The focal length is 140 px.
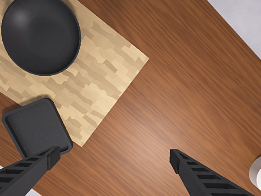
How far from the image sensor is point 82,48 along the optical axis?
284mm

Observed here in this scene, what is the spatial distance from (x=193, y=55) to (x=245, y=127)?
19.9 centimetres

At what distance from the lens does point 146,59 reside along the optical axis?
293 millimetres

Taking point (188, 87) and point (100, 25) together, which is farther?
point (188, 87)

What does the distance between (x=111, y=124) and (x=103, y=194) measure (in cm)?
17.6

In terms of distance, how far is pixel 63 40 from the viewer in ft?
0.907

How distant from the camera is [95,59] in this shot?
0.288m

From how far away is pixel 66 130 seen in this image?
310 mm

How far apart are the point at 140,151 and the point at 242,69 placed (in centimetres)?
27.6

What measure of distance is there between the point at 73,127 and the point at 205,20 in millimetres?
346

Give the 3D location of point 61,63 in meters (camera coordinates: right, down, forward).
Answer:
(-0.135, -0.067, 0.276)

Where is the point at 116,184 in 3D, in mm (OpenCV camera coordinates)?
(-34, 203, 341)

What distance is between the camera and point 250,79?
31.1cm

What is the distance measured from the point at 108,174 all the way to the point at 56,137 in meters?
0.145

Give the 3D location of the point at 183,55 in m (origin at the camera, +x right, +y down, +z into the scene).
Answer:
(0.108, -0.086, 0.297)

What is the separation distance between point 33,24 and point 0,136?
250 millimetres

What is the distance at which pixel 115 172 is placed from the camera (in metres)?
0.336

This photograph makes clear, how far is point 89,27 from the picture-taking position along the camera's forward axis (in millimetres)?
278

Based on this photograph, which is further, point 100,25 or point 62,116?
point 62,116

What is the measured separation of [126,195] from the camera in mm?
347
